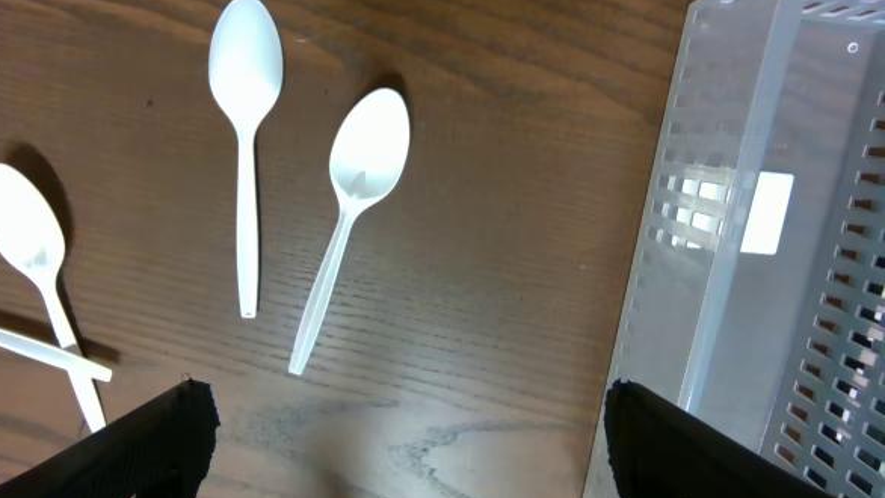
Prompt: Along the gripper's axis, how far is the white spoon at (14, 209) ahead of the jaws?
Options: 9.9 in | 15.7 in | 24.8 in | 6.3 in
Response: 6.3 in

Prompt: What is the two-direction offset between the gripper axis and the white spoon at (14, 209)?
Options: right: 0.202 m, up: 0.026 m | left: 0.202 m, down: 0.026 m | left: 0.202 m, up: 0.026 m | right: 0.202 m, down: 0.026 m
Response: left: 0.202 m, down: 0.026 m

